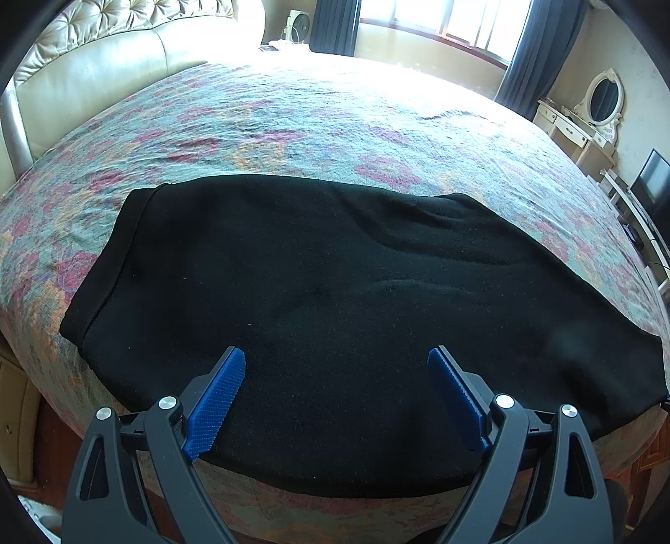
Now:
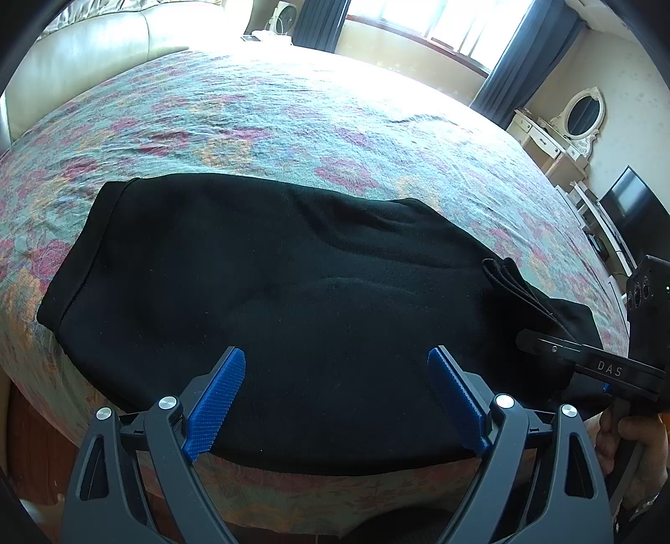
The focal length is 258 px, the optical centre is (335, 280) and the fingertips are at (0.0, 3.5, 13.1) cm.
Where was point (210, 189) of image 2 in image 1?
[246, 190]
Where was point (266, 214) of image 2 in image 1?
[309, 213]
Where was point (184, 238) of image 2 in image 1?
[220, 242]
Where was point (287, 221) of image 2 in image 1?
[334, 220]
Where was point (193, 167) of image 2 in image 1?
[225, 172]
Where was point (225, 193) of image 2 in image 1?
[262, 193]
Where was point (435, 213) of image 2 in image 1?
[484, 207]
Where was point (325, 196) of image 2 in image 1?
[371, 193]
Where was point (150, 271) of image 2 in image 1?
[183, 279]
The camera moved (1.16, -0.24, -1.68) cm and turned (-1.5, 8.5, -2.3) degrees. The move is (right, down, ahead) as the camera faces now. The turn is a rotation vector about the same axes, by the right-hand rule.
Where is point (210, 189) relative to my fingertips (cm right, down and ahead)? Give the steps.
Same point in image 1: (246, 190)
Lens distortion: too large to triangulate
Depth: about 19.5 cm
Right of the camera: about -10.9 cm
Down from the camera: about -7.9 cm
Offset = (right, down, depth) - fingertips = (-10.9, -7.9, 19.5) - (0.0, 3.5, 13.1) = (-10.9, -11.4, 6.4) cm
Would closing now pinch that exact spot? no
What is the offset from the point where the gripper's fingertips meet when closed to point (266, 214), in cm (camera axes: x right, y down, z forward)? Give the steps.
Same point in image 1: (309, 213)
Lens distortion: too large to triangulate
Depth: about 20.6 cm
Right of the camera: about -5.8 cm
Down from the camera: about -5.6 cm
Offset = (right, down, depth) - fingertips = (-5.8, -5.6, 20.6) - (0.0, 3.5, 13.1) = (-5.8, -9.1, 7.5) cm
Would closing now pinch that exact spot? no
